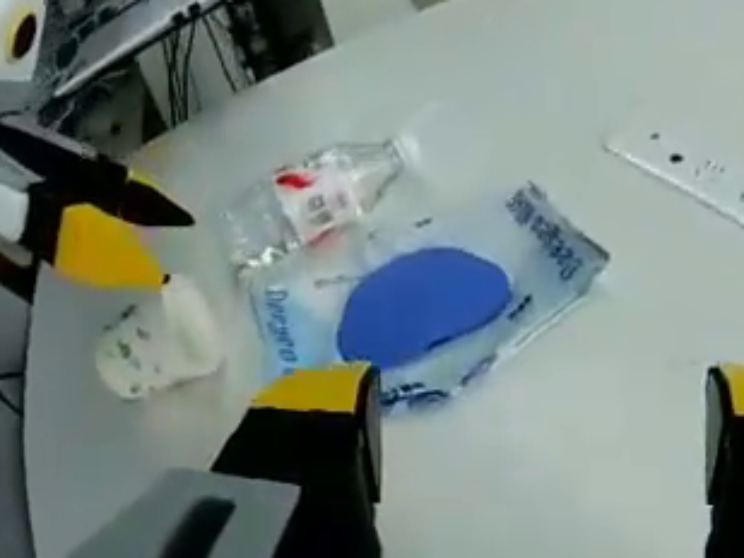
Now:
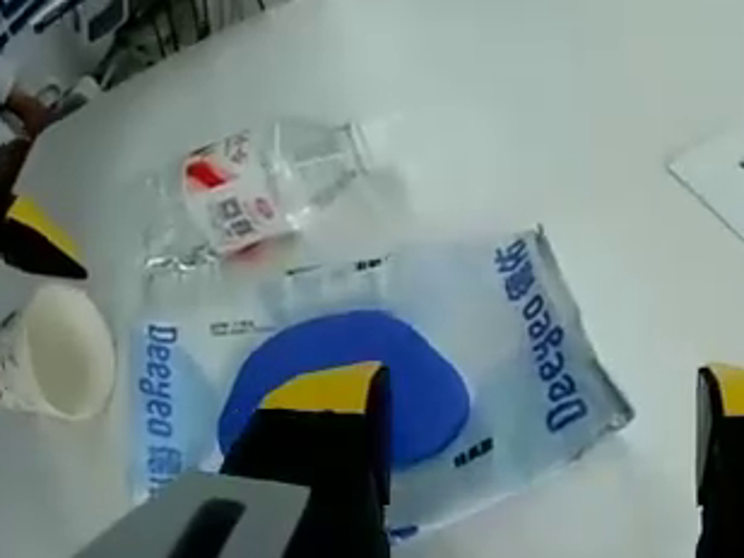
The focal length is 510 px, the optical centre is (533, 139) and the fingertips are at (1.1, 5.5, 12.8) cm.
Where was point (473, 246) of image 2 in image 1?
[489, 203]
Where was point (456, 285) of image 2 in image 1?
[487, 220]
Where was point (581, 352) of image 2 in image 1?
[572, 233]
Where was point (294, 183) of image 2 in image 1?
[359, 183]
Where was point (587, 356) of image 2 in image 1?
[576, 234]
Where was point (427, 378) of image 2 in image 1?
[481, 274]
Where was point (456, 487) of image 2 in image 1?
[513, 329]
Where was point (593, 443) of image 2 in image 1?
[591, 279]
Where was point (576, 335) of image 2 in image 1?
[567, 227]
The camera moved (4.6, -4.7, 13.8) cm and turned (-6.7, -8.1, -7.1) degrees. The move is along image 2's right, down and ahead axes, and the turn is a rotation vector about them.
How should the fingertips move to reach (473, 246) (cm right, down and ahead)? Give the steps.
Same point in image 1: (489, 203)
Lens distortion: small
With the camera's turn undone = (489, 203) rotated by (6.7, 8.1, 7.1) degrees = (557, 142)
Shift in y = 142 − 246 = -104 px
Pixels from centre = 142 − 139 = 3 px
Depth = (focal length × move down − pixels from centre × move ahead) ÷ shift = (510 × (-4.7) − 3 × 13.8) ÷ (-104) = (-2397 − 41.4) ÷ (-104) = -2438.4 ÷ (-104) = 23.4 cm
Right of the camera = (x − centre x) × depth ÷ focal length = (473 − 533) × 23.4 ÷ 510 = -2.8 cm
Down from the camera = (y − centre y) × depth ÷ focal length = (246 − 139) × 23.4 ÷ 510 = 4.9 cm
Offset = (right, down, depth) − fingertips = (-2.8, 4.9, 23.4) − (1.1, 5.5, 12.8) = (-3.9, -0.6, 10.6) cm
Between the fingers? no
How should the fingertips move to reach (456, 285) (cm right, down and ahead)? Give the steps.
Same point in image 1: (487, 220)
Lens distortion: small
With the camera's turn undone = (487, 220) rotated by (6.7, 8.1, 7.1) degrees = (553, 158)
Shift in y = 158 − 285 = -127 px
Pixels from centre = 158 − 139 = 19 px
Depth = (focal length × move down − pixels from centre × move ahead) ÷ shift = (510 × (-4.7) − 19 × 13.8) ÷ (-127) = (-2397 − 262.2) ÷ (-127) = -2659.2 ÷ (-127) = 20.9 cm
Right of the camera ≈ -3.3 cm
Down from the camera ≈ 6.2 cm
Offset = (right, down, depth) − fingertips = (-3.3, 6.2, 20.9) − (1.1, 5.5, 12.8) = (-4.4, 0.7, 8.1) cm
Between the fingers? no
